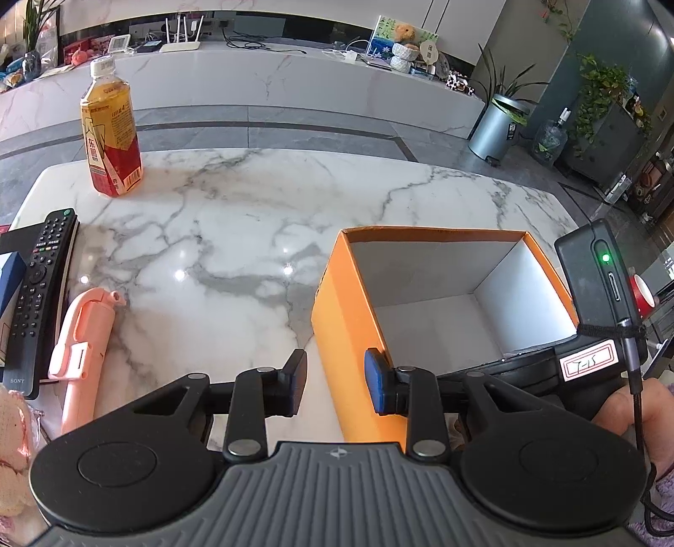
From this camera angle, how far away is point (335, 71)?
1324 mm

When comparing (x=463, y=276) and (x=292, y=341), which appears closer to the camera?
(x=292, y=341)

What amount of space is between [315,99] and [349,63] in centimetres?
26.4

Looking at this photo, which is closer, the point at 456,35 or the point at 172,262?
the point at 172,262

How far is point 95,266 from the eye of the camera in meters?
0.261

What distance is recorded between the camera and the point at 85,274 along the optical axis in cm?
25.3

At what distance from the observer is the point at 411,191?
0.477 m

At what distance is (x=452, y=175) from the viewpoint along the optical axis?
0.556 meters

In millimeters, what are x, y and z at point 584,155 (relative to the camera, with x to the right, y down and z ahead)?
(2248, -1147, 2039)

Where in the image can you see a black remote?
[40, 295]

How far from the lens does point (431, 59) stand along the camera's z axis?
4.807 feet

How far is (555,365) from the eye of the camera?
120 millimetres

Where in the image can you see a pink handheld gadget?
[82,341]

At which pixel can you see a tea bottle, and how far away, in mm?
(112,131), 255 mm

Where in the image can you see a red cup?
[643,297]

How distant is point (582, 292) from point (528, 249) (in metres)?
0.185

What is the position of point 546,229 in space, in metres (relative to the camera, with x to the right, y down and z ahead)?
(0.446, -0.112, 0.558)

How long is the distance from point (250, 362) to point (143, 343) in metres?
0.099

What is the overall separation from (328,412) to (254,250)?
0.600ft

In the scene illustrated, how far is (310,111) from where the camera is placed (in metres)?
1.462
